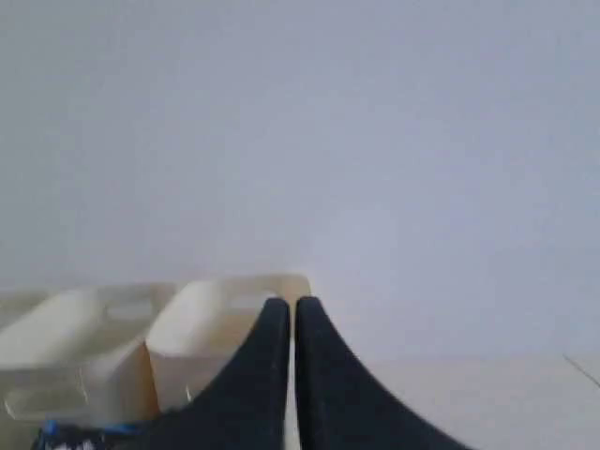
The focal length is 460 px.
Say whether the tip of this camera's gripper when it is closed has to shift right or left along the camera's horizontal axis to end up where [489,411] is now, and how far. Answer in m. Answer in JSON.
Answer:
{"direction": "right", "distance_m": 0.230}

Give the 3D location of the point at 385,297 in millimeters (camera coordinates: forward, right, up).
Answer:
(683, 128, -136)

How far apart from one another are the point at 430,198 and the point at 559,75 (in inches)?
8.97

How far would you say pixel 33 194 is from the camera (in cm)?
67.4

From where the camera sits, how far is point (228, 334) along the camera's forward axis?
2.236 feet

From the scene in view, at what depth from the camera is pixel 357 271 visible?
67.7 centimetres

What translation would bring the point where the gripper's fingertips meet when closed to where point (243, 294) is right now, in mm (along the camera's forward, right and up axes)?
(563, -81, -100)

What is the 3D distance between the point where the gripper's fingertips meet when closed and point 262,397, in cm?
4.8

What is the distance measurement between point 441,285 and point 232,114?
386 millimetres

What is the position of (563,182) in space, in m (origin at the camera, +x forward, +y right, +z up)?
(0.643, 0.366, 0.032)

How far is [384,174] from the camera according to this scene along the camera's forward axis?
648 mm

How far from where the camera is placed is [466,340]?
0.690m

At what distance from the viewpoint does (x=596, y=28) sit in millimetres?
602

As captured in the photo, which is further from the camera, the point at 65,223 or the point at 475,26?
the point at 65,223

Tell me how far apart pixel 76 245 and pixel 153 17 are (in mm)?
342

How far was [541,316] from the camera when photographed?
0.679m

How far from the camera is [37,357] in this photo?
1.951 ft

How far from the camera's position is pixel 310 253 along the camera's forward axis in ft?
2.216

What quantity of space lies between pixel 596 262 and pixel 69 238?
760mm

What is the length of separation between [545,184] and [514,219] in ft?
0.207

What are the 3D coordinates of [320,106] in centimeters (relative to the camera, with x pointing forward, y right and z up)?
(63.1, 2.9, 13.6)

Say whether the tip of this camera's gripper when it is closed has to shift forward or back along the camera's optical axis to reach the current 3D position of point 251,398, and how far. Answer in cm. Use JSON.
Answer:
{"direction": "back", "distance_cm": 4.8}

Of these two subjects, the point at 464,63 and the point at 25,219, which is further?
the point at 25,219

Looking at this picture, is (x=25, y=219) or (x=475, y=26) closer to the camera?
(x=475, y=26)

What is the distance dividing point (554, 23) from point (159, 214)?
59.0 cm
